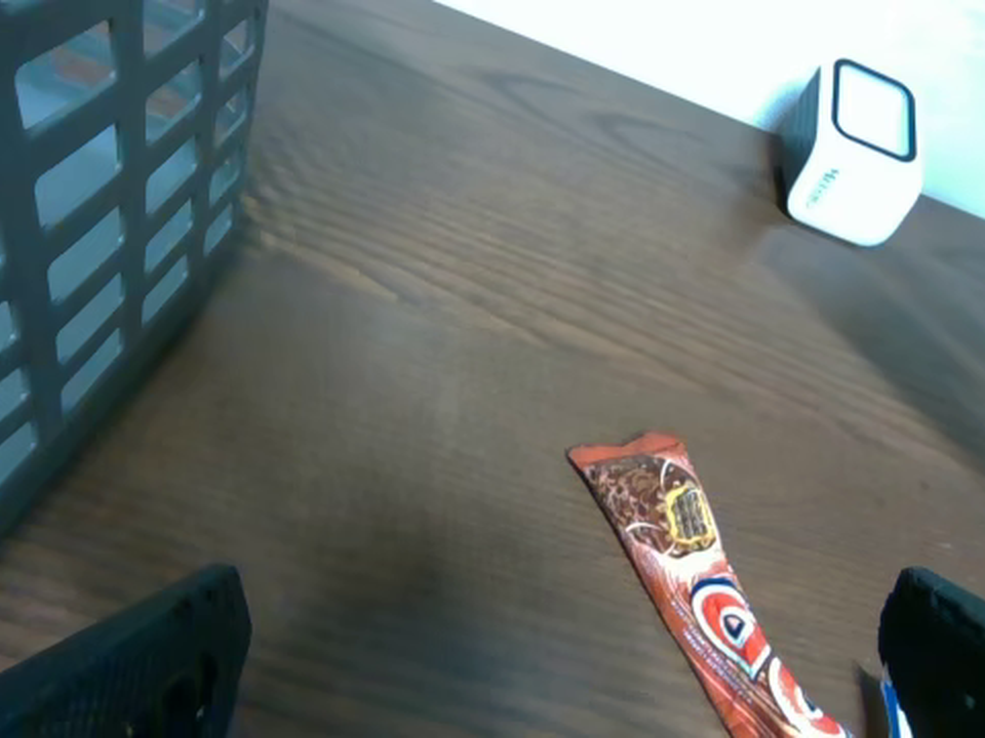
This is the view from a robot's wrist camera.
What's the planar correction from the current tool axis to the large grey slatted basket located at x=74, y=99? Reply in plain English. Move the gripper 9.6 cm left and 6.3 cm up.
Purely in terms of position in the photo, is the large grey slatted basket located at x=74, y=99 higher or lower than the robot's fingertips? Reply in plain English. In the photo, the large grey slatted basket located at x=74, y=99 appears higher than the robot's fingertips.
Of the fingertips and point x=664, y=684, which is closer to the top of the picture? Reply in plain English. The fingertips are closer to the top edge than point x=664, y=684.
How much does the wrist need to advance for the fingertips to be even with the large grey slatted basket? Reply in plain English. About 7.1 cm, forward only.
